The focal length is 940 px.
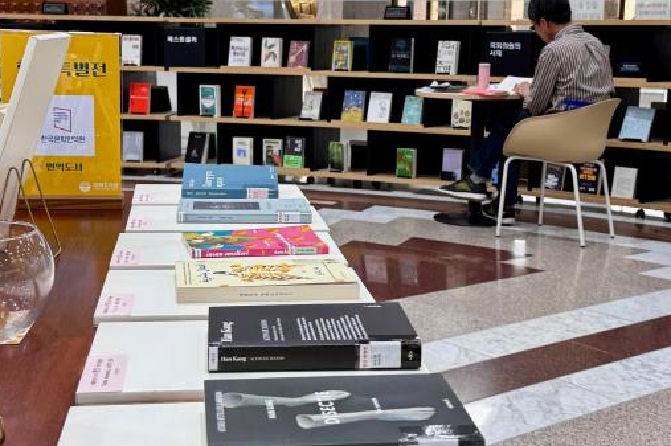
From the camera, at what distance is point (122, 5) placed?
8034 millimetres

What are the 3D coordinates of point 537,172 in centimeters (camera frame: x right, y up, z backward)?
(144, 36, -671)

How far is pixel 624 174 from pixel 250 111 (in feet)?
9.51

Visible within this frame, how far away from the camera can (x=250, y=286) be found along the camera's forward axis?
1460 mm

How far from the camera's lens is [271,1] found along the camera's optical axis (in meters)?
8.71

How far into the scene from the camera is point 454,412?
99 cm

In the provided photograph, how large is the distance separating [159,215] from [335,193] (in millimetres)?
4929

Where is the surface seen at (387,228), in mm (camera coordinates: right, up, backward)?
(324, -33, -5901)

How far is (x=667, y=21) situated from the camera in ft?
19.5

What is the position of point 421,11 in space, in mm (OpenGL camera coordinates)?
(722, 1780, -7898)

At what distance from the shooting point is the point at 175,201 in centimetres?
232

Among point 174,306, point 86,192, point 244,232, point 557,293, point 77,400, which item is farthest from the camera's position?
point 557,293

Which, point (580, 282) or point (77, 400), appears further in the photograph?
point (580, 282)

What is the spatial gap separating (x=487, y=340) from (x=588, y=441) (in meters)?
0.96

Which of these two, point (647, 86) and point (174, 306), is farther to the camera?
point (647, 86)

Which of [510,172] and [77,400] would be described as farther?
[510,172]

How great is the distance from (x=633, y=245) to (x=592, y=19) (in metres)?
1.78

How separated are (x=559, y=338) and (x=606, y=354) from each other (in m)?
0.23

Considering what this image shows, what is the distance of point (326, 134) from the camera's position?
755cm

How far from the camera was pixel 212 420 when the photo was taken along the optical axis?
0.96 metres

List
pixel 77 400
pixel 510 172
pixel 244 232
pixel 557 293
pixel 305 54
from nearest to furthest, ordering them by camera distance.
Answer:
pixel 77 400 < pixel 244 232 < pixel 557 293 < pixel 510 172 < pixel 305 54

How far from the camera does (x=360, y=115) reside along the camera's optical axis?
716 centimetres

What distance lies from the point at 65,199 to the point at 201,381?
1205mm
